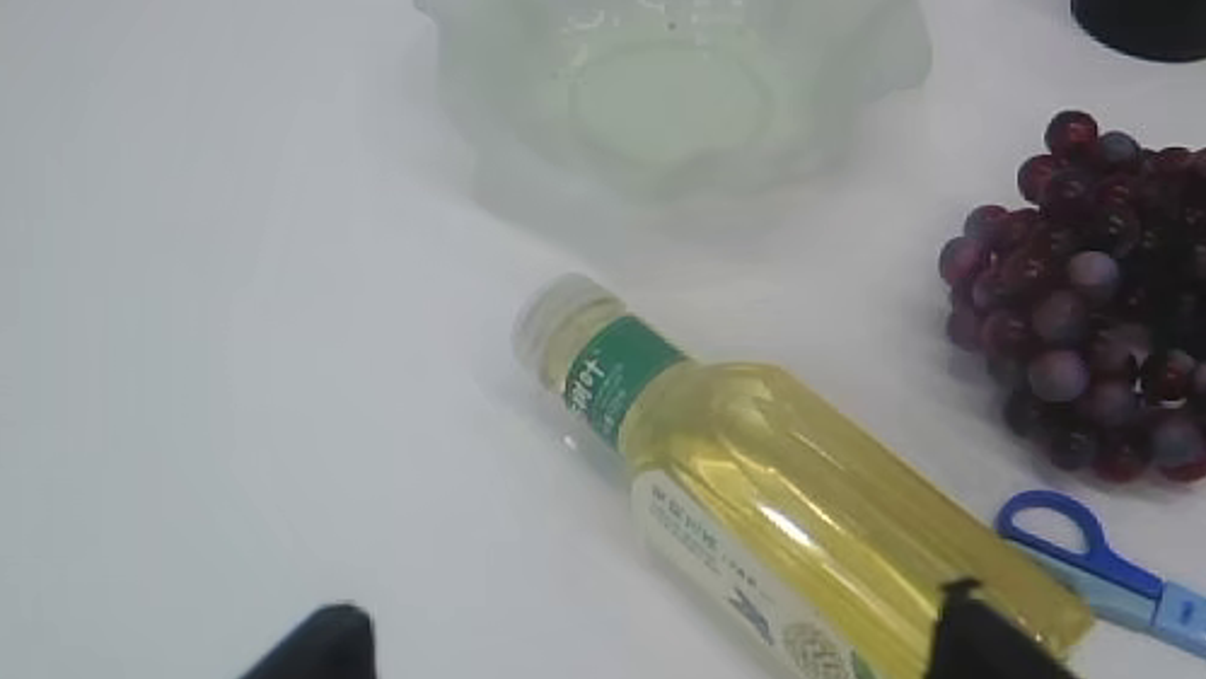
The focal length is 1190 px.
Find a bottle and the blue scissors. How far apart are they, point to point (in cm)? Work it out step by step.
Bottle: at (822, 544), depth ≈ 34.1 cm
Blue scissors: at (1122, 593), depth ≈ 38.6 cm
Difference in the image plane ≈ 10.6 cm
Depth difference = 38.6 − 34.1 = 4.5 cm
Distance = √(difference in the image plane² + depth difference²) = √(10.6² + 4.5²) = 11.5 cm
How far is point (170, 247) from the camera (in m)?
0.490
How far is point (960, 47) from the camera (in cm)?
57.4
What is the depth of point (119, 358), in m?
0.455
